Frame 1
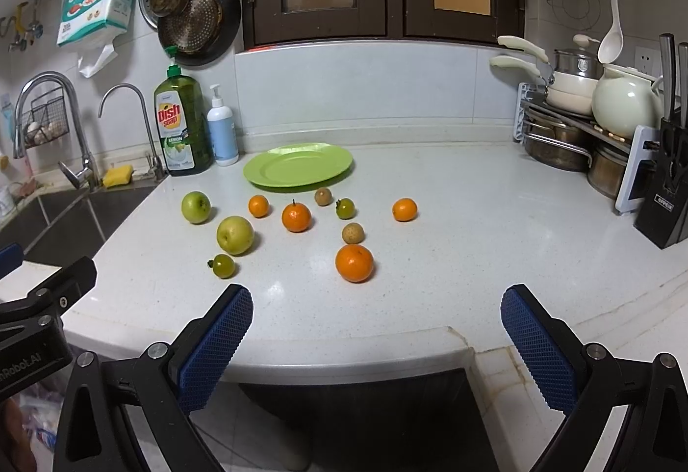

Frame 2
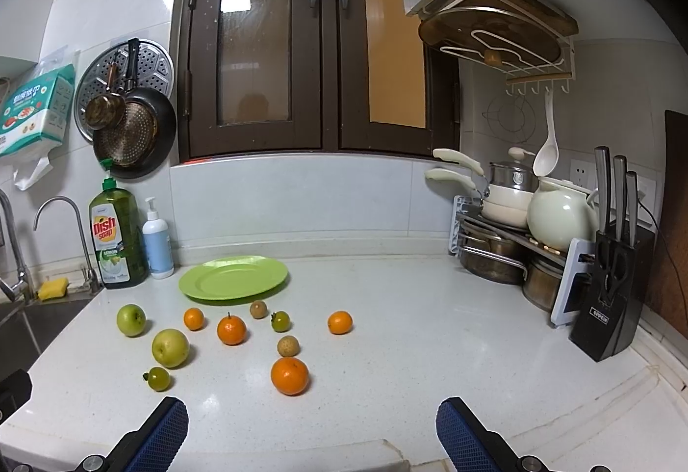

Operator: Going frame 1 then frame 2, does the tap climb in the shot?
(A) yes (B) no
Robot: (B)
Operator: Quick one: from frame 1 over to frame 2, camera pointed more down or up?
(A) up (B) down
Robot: (A)
